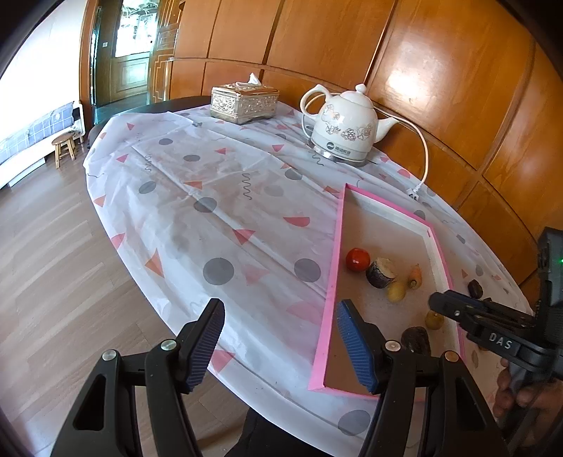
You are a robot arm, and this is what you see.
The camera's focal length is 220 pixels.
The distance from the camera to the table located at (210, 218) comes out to 25.2 cm.
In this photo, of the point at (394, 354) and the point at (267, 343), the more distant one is the point at (267, 343).
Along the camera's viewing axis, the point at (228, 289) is 19.9 cm out.
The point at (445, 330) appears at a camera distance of 20.9 cm.
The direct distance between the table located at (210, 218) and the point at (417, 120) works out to 55.5 cm.
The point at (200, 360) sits 7.4 cm from the camera.
